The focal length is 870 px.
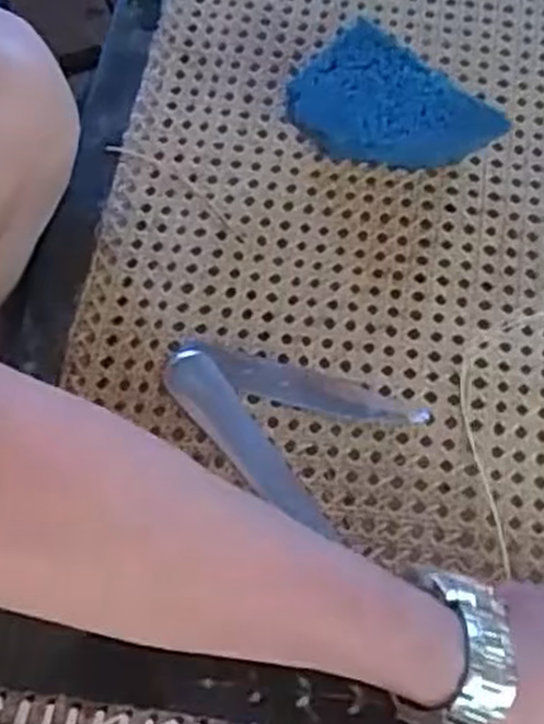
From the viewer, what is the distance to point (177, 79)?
567 mm

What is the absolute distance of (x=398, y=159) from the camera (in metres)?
0.521

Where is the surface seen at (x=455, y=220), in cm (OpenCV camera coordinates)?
(11.4, -8.8, 52.8)

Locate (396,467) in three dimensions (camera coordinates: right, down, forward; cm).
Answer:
(7.0, 5.7, 48.2)

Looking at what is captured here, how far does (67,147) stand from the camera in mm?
463

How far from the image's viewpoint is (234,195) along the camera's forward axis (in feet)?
1.775

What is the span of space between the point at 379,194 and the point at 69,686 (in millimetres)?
326

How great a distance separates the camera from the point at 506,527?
0.470 meters

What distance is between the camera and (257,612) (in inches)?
12.95

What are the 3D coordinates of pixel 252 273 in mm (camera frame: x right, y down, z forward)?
(-11, -54, 522)

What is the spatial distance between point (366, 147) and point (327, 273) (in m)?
0.078

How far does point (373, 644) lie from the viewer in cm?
33.3

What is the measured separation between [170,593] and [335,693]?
167 millimetres

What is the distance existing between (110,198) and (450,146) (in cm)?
21.0

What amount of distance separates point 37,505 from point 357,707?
0.729 feet

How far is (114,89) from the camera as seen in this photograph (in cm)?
56.8

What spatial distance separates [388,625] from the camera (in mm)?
334

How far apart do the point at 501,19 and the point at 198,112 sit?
21.6 cm
